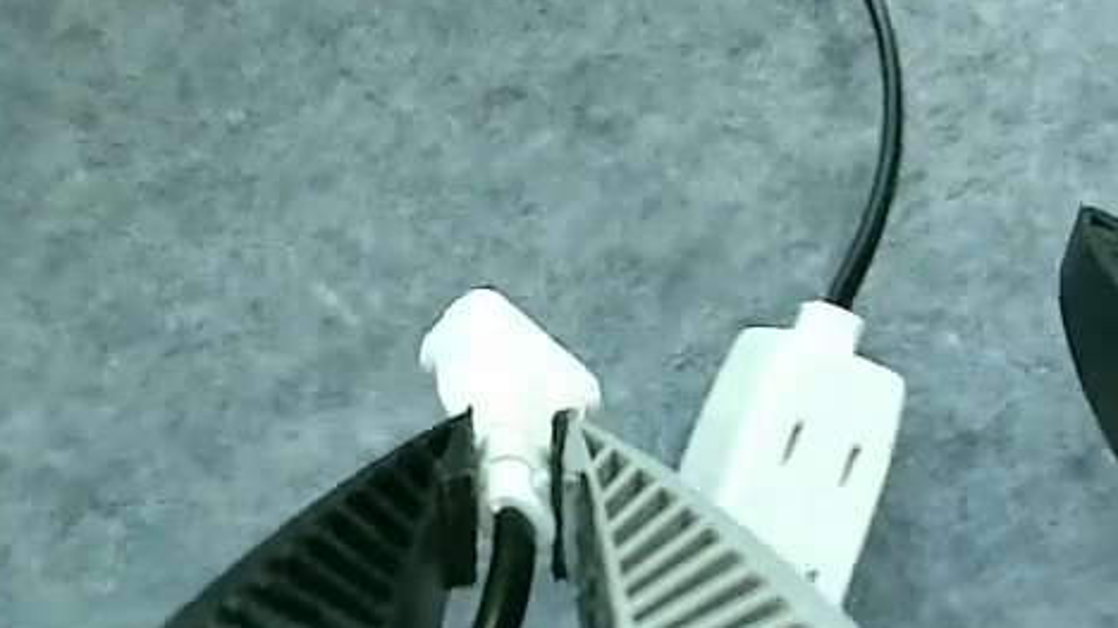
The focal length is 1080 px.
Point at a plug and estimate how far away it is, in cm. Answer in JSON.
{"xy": [794, 438], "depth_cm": 18.1}
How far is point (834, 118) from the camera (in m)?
0.209
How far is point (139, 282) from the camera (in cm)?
20.7
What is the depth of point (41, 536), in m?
0.200
